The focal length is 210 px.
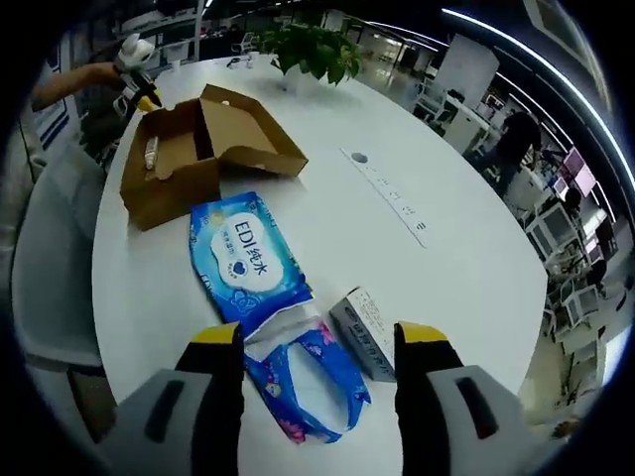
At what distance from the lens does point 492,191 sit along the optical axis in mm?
600

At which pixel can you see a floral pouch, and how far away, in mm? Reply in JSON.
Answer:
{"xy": [314, 387], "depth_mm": 152}

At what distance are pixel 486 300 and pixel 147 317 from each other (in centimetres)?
58.5

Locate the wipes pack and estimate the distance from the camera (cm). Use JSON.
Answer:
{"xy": [248, 260], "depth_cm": 23.5}

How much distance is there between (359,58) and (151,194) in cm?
78.1

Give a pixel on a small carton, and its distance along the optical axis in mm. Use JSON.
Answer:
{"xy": [363, 332], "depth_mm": 196}

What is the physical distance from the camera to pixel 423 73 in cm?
363.5

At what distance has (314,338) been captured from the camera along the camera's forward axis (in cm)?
18.6

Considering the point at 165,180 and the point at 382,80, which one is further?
the point at 382,80

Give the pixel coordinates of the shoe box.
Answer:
[189,160]

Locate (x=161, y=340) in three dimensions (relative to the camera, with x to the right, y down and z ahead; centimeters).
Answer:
(-19.6, 13.3, 18.0)

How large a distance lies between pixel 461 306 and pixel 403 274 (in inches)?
5.52

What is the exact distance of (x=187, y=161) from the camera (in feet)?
1.156

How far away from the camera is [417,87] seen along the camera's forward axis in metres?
3.572

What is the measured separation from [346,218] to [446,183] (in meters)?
0.380

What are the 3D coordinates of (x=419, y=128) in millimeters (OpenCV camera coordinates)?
(423, -445, 722)

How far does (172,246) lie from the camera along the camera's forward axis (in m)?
0.254

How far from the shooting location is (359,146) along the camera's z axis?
500mm

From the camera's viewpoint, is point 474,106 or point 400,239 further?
point 474,106

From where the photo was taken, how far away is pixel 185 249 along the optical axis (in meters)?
0.257

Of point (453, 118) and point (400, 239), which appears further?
point (453, 118)
